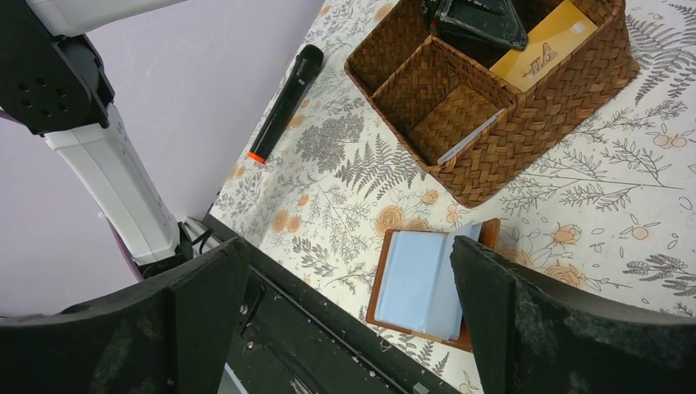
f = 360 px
Q1. Tell me the distance between the camera and point (258, 231). Measure in centimeters.
A1. 59.0 cm.

Q2. Camera-to-point (676, 62) range? Measure in centimeters.
A2. 28.5 cm.

Q3. Along the viewing direction, how far away is point (666, 257)? Measure in centimeters.
A3. 24.0 cm.

Q4. How far back from the lens is point (400, 80)? Measure in centimeters.
A4. 39.8 cm.

Q5. Answer this for the image: point (419, 38) closer to the camera than point (272, 123)? (Y/N)
A5. Y.

Q6. Give the depth of point (267, 160) relative to the camera. Measure in centimeters.
A6. 67.1 cm.

Q7. Please estimate how far point (258, 231) lies from point (267, 160). Measure in centimeters.
A7. 15.1 cm.

